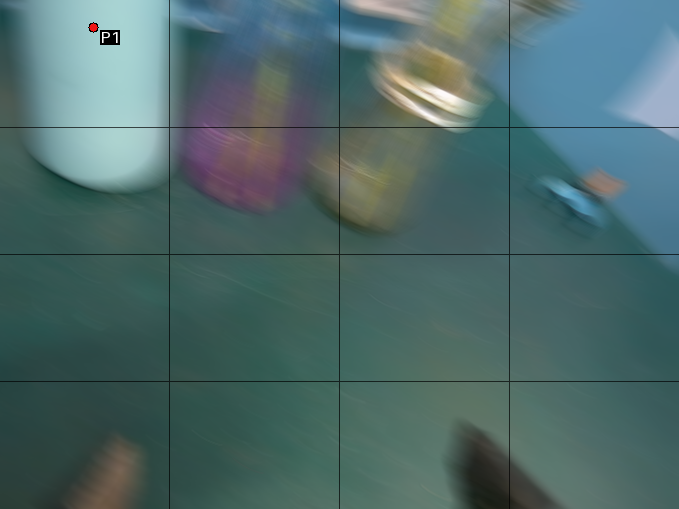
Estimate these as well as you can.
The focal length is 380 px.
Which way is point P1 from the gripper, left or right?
left
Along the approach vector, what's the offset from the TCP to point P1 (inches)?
~6.1 in
